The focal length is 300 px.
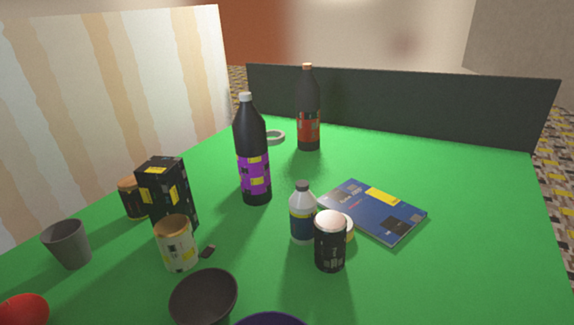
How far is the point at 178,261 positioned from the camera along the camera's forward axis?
62.3cm

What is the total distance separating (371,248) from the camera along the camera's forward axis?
677mm

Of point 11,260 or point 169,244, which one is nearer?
point 169,244

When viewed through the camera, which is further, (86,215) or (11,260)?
(86,215)

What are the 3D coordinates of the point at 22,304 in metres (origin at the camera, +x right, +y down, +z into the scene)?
(-0.456, 0.244, 0.511)

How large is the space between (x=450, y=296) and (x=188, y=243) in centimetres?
52.6

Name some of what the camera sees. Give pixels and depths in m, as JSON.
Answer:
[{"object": "jar", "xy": [132, 198], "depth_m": 0.768}, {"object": "bottle", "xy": [302, 214], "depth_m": 0.650}, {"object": "can", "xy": [329, 241], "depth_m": 0.572}]

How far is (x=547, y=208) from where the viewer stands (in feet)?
5.72

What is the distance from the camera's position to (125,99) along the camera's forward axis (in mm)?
1074

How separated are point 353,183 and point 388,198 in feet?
0.36

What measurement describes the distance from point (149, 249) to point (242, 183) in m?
0.28

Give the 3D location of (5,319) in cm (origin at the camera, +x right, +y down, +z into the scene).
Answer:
(-46.5, 26.0, 49.0)

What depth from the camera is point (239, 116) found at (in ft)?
2.39

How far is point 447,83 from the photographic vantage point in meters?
1.04

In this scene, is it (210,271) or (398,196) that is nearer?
(210,271)

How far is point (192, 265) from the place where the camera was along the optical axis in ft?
2.13

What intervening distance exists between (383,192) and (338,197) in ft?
0.43

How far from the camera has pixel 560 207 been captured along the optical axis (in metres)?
1.74
